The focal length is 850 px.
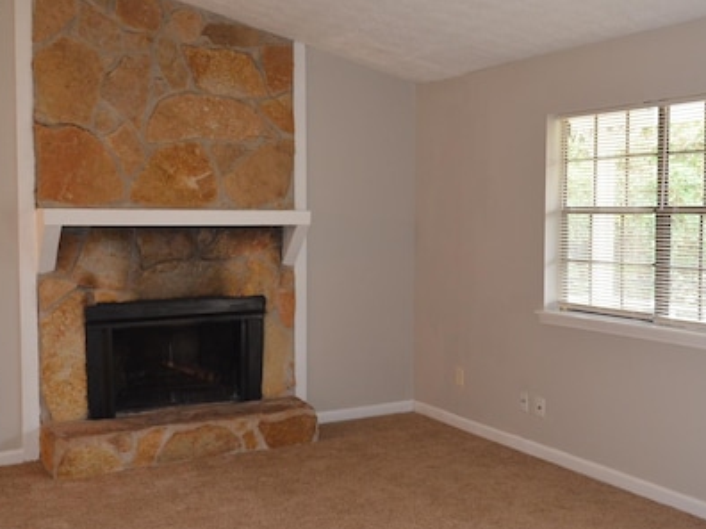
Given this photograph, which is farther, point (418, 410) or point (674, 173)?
point (418, 410)

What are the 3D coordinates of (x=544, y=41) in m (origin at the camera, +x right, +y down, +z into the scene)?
(0.99, -1.15, 4.30)

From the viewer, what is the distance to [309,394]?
543cm

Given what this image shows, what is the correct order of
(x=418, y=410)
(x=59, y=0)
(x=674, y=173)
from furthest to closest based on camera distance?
(x=418, y=410) > (x=59, y=0) > (x=674, y=173)

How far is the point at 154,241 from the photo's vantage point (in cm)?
498

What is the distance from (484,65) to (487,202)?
798 millimetres

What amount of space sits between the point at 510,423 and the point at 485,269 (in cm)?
90

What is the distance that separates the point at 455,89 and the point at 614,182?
4.65ft

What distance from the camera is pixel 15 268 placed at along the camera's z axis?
15.3 feet

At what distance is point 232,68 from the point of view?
5092mm

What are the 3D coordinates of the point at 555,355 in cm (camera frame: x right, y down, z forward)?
(109, 49, 452)

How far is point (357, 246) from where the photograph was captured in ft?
18.2

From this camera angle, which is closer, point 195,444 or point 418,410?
point 195,444

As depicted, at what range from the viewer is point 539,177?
15.0 feet

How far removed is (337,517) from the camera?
3778 mm

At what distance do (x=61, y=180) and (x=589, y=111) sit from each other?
2.80 metres

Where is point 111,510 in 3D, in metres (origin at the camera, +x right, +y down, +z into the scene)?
(-1.07, 1.10, 3.94)

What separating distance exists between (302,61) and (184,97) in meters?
0.77

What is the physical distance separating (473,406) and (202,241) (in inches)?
75.2

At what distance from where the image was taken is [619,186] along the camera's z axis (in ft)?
13.6

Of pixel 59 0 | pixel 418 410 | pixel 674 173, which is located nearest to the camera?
pixel 674 173

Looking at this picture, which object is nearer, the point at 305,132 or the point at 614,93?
the point at 614,93

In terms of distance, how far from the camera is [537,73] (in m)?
4.57
